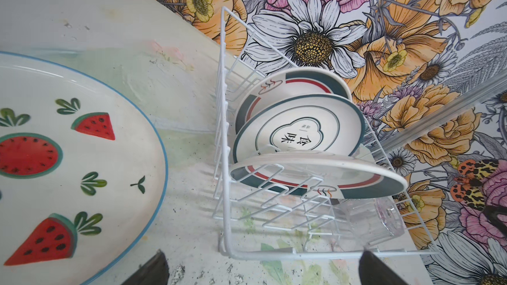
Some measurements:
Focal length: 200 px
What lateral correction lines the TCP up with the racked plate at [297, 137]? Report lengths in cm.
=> 4.4 centimetres to the right
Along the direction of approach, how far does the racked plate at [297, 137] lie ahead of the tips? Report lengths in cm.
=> 16.9 centimetres
